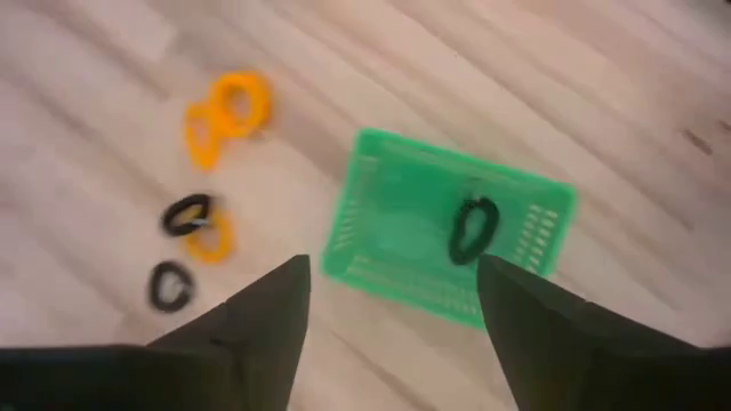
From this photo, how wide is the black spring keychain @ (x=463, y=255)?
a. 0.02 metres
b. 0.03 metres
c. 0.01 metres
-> b
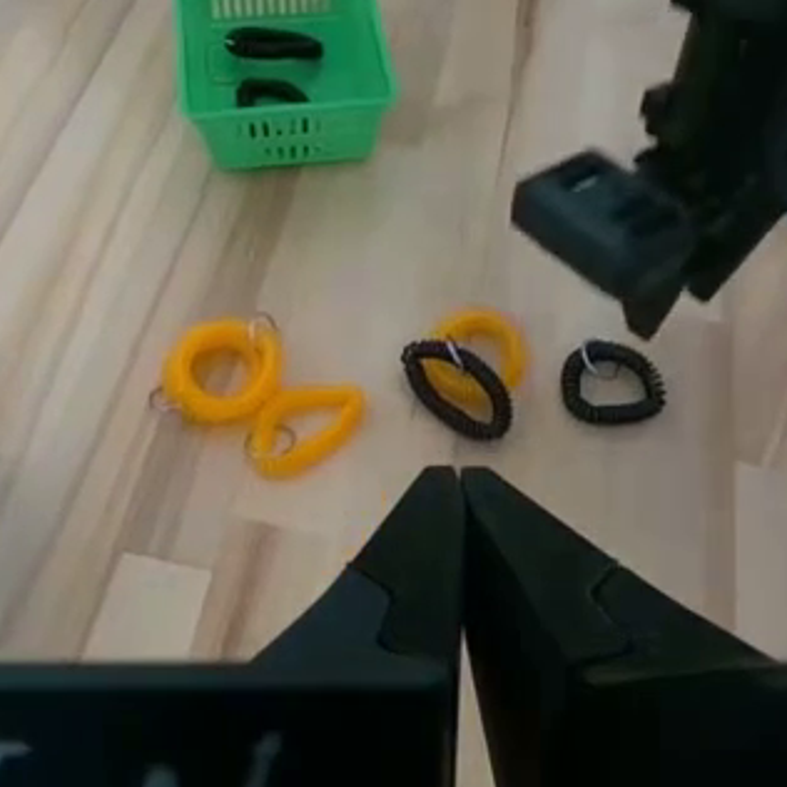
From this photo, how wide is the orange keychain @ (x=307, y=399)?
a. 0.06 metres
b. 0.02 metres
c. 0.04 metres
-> c
